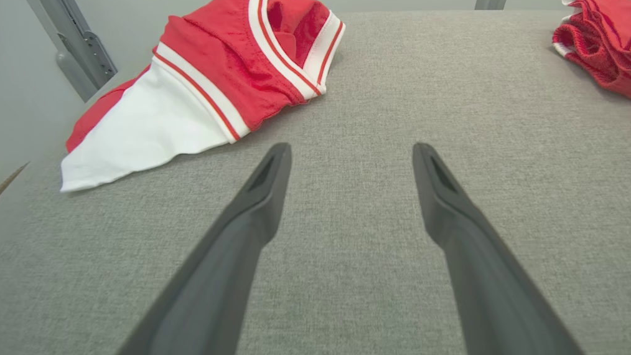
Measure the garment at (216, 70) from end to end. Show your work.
Actual size ≈ 24.0 cm
Edges: (69, 151), (328, 10)
Apparent size = √((328 − 69)² + (151 − 10)²) = 295 px
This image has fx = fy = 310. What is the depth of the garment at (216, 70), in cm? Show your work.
Distance = focal length × actual size / apparent size = 310 × 24.0 / 295 = 25.2 cm
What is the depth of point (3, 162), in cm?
49.8
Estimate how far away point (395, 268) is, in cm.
17.0
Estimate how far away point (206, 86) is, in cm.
23.5
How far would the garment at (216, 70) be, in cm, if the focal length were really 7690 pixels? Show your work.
Distance = focal length × actual size / apparent size = 7690 × 24.0 / 295 = 625.6 cm
